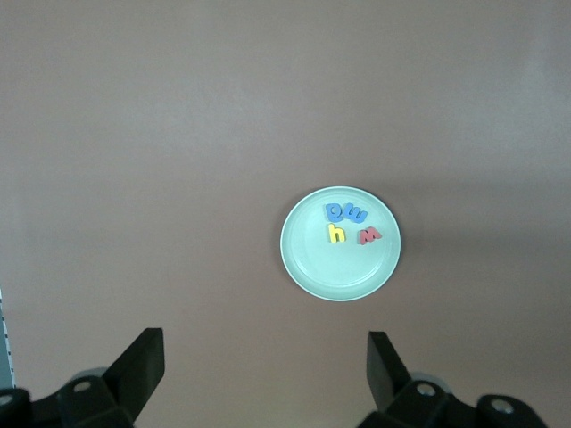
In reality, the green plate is 200mm wide.
